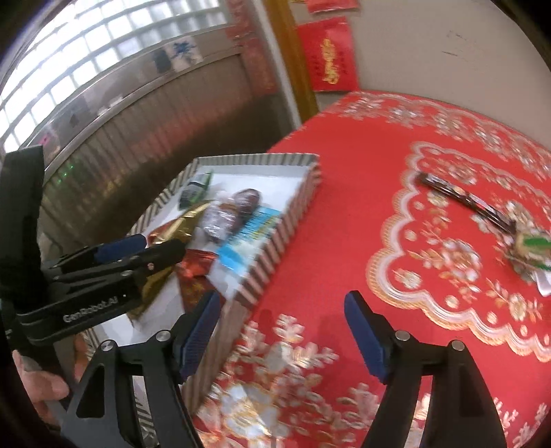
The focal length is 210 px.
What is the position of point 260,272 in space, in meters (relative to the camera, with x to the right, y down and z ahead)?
(-0.017, 0.029, 0.174)

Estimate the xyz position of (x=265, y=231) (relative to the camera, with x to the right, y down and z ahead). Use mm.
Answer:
(-14, -6, 198)

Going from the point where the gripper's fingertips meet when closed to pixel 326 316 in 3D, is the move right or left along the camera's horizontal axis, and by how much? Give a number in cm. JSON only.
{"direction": "right", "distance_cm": 3.6}

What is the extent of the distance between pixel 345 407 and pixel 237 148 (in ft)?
1.966

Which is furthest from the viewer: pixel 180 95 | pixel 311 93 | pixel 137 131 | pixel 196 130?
pixel 311 93

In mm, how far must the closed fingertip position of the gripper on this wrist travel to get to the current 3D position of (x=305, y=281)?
59

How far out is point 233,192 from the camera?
0.292m

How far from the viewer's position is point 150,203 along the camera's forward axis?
0.411m

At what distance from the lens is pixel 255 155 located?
10.72 inches

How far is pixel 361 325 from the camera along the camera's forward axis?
0.089 meters

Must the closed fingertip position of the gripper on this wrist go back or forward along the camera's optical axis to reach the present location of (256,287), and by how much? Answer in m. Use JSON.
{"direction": "forward", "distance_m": 0.044}

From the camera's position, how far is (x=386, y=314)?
14.5 centimetres

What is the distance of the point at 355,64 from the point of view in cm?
44.0

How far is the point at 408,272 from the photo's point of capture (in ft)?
0.522

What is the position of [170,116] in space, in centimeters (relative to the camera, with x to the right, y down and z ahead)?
(-24.3, -26.7, 36.8)

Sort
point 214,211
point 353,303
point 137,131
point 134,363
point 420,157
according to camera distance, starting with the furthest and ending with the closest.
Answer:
point 137,131 → point 420,157 → point 214,211 → point 353,303 → point 134,363

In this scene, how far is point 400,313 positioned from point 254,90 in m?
0.632

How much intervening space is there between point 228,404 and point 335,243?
17.6 cm

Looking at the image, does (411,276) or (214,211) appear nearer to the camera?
(411,276)

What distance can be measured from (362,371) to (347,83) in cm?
69.8

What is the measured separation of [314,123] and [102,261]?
420mm

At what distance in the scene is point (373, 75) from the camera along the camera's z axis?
44.9 centimetres

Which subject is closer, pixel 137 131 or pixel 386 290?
pixel 386 290

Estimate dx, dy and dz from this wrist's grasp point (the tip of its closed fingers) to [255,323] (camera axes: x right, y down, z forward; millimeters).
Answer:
(-23, 37, 42)

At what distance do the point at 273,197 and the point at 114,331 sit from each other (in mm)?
283

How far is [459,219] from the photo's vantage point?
0.170 m
